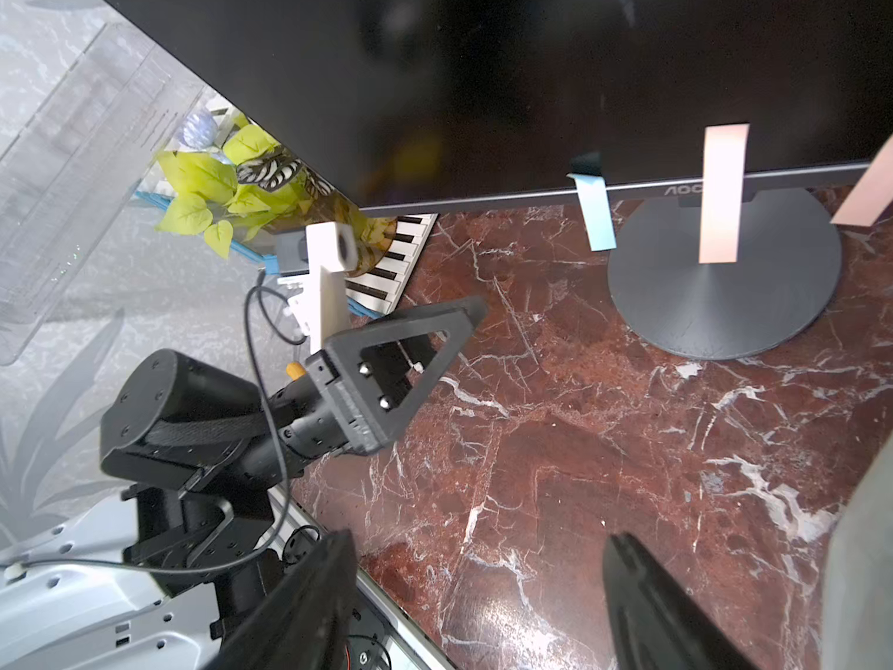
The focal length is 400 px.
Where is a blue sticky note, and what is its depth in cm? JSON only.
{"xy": [592, 187], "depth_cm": 28.2}
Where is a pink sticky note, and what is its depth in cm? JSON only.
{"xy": [726, 139], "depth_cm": 21.6}
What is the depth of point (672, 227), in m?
0.427
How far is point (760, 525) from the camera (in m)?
0.316
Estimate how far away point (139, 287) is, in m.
0.537
